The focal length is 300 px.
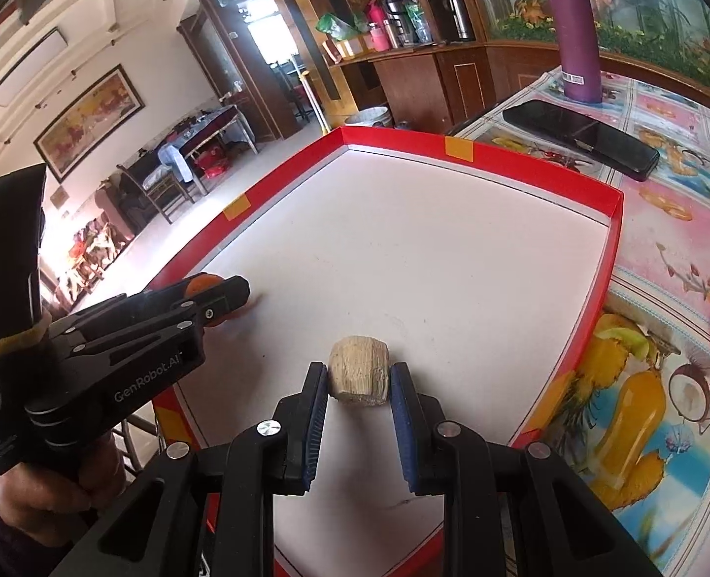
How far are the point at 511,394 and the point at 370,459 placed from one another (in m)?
0.065

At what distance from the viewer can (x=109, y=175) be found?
3108mm

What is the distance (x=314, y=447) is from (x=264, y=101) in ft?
12.327

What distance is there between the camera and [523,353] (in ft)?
0.391

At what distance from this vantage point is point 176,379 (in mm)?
98

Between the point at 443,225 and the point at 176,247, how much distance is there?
280.5cm

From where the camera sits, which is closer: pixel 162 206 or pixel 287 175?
pixel 287 175

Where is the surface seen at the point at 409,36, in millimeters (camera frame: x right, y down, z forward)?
(289, -1349, 1187)

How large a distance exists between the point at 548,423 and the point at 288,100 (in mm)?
3981

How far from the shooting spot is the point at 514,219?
0.168 meters

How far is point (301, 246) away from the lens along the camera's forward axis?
0.212 metres

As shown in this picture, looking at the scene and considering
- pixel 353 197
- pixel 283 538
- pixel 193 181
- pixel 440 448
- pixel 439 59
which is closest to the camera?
pixel 440 448

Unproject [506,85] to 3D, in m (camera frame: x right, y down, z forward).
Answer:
(0.684, -0.918, 1.017)

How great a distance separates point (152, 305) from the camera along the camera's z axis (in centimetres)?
15.8

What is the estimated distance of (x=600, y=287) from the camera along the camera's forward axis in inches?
4.10

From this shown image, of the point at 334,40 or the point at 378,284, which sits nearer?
the point at 378,284

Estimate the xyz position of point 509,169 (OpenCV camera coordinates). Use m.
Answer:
(0.108, -0.083, 0.180)

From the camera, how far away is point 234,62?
2.615m

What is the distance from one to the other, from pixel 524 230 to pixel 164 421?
231 millimetres

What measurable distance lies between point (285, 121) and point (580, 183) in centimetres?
373.1

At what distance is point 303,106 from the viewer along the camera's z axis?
3.288 metres

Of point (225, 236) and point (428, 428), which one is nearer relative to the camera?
point (428, 428)

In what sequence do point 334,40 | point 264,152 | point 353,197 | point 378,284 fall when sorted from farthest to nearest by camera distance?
point 264,152 > point 334,40 > point 353,197 > point 378,284
